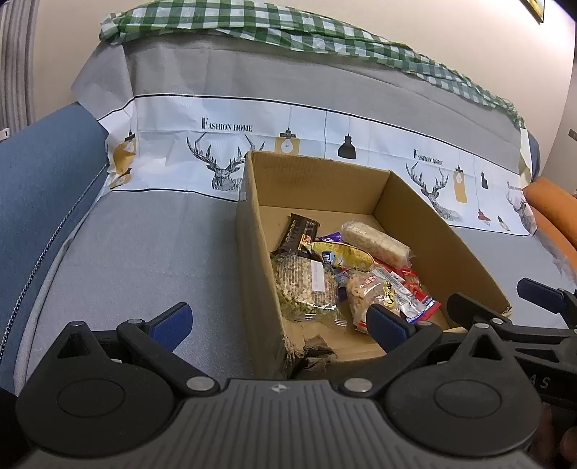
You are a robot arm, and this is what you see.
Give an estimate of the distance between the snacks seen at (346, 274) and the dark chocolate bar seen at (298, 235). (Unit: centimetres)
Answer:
Around 10.8 cm, point to point.
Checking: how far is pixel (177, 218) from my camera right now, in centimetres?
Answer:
The depth is 42.8 cm.
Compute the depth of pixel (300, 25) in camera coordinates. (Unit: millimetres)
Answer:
The camera is 509 mm from pixel (300, 25).
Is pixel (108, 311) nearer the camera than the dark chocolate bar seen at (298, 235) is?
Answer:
yes
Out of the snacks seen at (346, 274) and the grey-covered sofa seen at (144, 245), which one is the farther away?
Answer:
Farther: the grey-covered sofa
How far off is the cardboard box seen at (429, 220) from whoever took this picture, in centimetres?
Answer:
It's roughly 37.8 cm from the lens.
